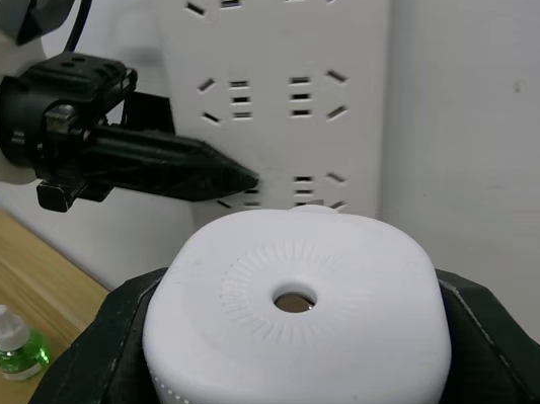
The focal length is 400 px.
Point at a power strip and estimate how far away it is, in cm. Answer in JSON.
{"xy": [277, 76], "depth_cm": 15.4}
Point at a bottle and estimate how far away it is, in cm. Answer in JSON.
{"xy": [20, 352], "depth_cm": 37.2}
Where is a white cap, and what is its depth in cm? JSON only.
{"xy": [11, 332], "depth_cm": 36.3}
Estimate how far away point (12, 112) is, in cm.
16.0
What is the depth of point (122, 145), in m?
0.164
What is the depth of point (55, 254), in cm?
54.0
